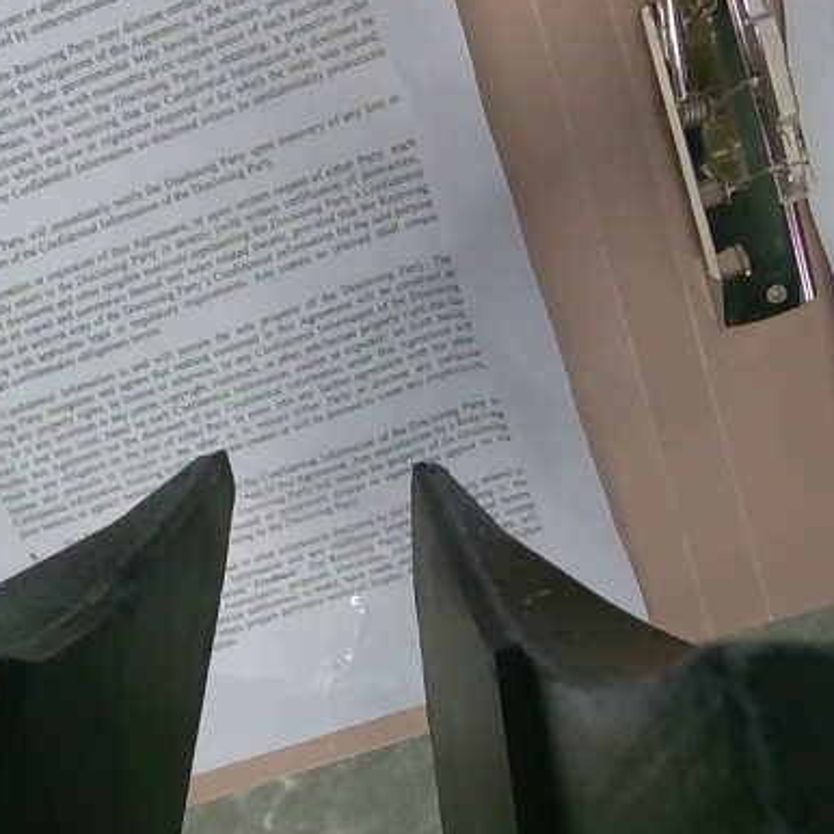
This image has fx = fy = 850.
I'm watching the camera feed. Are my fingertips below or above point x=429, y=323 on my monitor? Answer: below
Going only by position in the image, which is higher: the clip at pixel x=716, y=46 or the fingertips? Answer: the clip at pixel x=716, y=46
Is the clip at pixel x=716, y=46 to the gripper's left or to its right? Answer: right
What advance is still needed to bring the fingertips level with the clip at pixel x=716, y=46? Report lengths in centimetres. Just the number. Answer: 14
